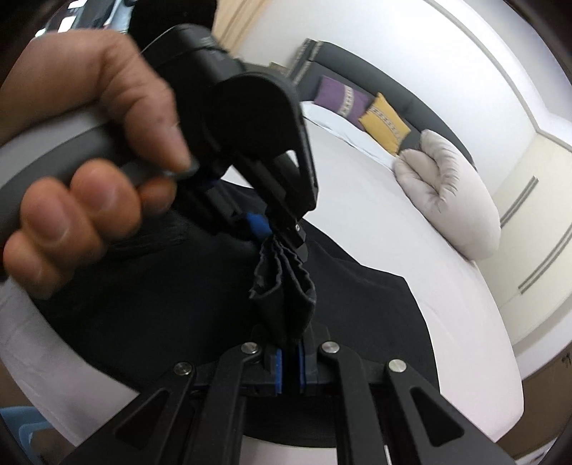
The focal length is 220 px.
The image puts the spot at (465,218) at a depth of 31 inches.
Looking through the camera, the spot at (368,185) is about 27 inches away.
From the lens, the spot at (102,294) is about 4 inches away.
